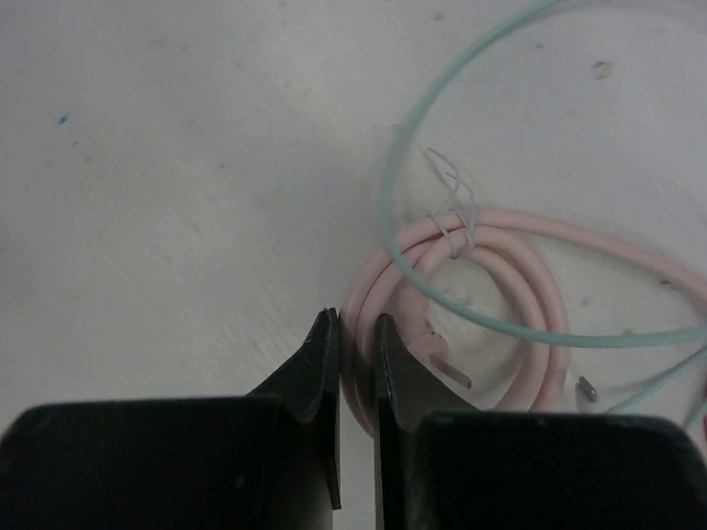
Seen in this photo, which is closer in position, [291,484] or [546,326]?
[291,484]

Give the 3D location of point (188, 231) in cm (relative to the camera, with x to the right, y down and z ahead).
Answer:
(-7.0, -1.6, 17.3)

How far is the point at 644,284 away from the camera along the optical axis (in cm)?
17.2

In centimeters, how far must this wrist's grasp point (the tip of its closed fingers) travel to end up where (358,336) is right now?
0.5

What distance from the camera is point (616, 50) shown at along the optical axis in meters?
0.162

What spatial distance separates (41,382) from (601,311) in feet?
0.768

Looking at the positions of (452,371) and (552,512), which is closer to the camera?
(552,512)

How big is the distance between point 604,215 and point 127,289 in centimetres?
19.3

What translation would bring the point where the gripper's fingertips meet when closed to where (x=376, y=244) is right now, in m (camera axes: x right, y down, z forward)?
(0.007, -0.029, 0.023)

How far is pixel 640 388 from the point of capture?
0.177 metres

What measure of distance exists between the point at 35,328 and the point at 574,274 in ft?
0.730

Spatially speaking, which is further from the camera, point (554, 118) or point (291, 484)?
point (554, 118)

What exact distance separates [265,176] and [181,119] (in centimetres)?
3.9

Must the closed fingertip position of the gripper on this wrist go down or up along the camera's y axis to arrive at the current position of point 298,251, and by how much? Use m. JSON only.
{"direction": "up", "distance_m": 0.026}

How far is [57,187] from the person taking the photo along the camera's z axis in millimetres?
172

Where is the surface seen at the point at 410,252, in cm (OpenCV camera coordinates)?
(1.9, -0.8, 16.9)

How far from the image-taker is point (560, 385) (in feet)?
0.545

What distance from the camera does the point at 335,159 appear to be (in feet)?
0.554

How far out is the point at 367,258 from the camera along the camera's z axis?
172 mm

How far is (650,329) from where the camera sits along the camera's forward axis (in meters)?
0.174

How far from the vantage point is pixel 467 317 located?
0.175 m

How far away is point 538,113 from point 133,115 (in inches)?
6.19

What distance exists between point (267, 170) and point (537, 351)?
126mm

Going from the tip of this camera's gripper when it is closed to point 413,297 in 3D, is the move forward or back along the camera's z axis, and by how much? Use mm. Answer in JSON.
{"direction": "forward", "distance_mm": 23}

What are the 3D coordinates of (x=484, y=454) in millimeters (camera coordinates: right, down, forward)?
(9, 13, 31)
